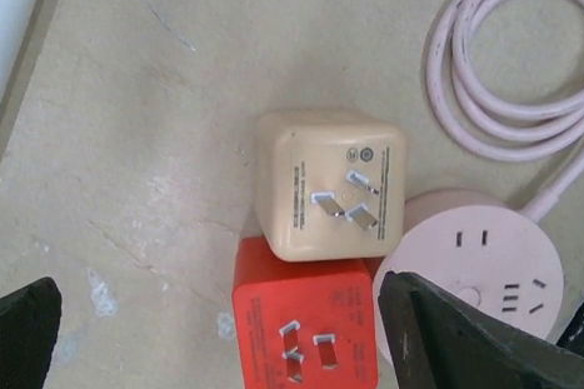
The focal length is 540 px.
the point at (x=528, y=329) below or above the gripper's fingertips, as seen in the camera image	below
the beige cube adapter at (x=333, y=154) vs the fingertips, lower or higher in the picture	higher
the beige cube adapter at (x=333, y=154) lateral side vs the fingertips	right
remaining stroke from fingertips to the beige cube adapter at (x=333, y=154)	7.2 cm
